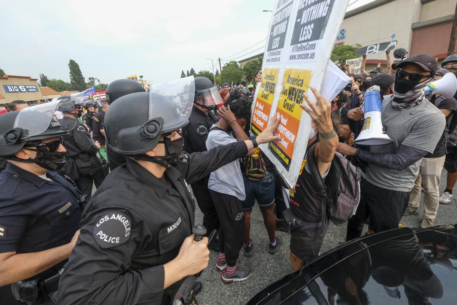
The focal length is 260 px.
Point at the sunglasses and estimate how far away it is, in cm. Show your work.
Position in the image: (48, 144)
Edge pixels: (23, 146), (62, 143)
Size in the image = sqrt((62 - 23)^2 + (146 - 143)^2) = 39 px
Real size ≈ 17.1 cm
Depth = focal length * real size / size in the image = 260 * 17.1 / 39 = 114.0 cm
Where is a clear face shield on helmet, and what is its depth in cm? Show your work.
Position in the image: (38, 119)
Edge pixels: (13, 127), (67, 100)
Size in the image = sqrt((67 - 13)^2 + (127 - 100)^2) = 60 px
Real size ≈ 26.0 cm
Depth = focal length * real size / size in the image = 260 * 26.0 / 60 = 112.7 cm
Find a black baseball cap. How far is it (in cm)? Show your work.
Position in the image: (421, 62)
Edge pixels: (397, 63), (437, 64)
Size in the image = sqrt((437 - 397)^2 + (64 - 63)^2) = 40 px
Real size ≈ 19.4 cm
Depth = focal length * real size / size in the image = 260 * 19.4 / 40 = 126.1 cm
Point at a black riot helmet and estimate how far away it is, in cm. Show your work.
Position in the image: (149, 119)
Edge pixels: (109, 146), (194, 88)
Size in the image = sqrt((194 - 109)^2 + (146 - 88)^2) = 103 px
Real size ≈ 36.8 cm
Depth = focal length * real size / size in the image = 260 * 36.8 / 103 = 92.9 cm
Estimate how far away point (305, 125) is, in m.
0.898
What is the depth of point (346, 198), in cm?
118.6
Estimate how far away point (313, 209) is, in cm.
122.6
